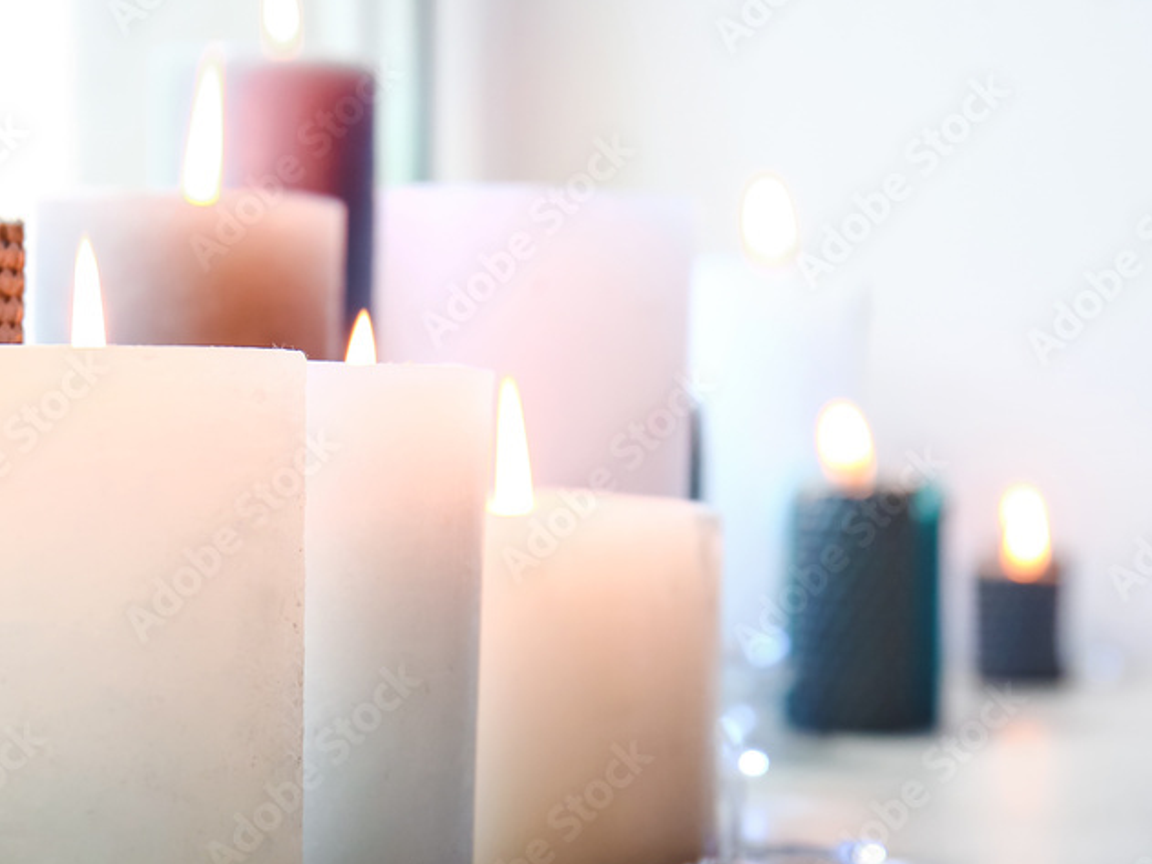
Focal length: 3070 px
the black candle at (864, 596)–point (815, 311) distance:
10 cm
the short white candle at (95, 685) or the black candle at (864, 596) nearer camera:
the short white candle
depth order point (61, 727) vs point (848, 335) - farther:
point (848, 335)
real distance point (475, 86) to the short white candle at (95, 685):
71 cm
proximity winner point (815, 311) vs point (475, 86):
point (815, 311)
Distance (point (61, 727), point (848, 335)):
47 cm
